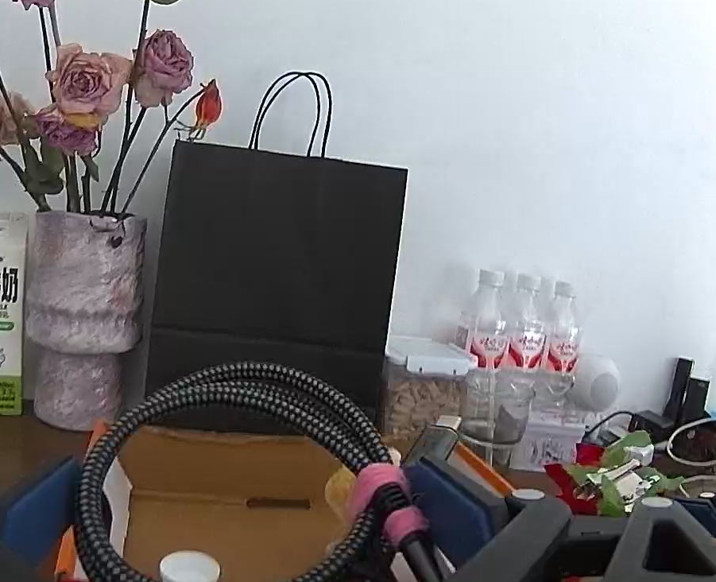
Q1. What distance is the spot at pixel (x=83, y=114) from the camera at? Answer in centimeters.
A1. 46.8 centimeters

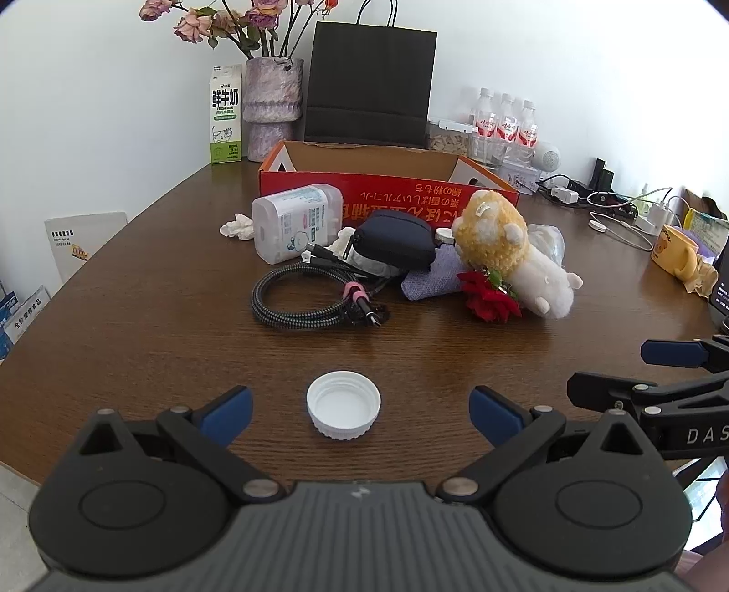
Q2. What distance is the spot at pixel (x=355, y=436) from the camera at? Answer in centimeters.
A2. 18.0 centimeters

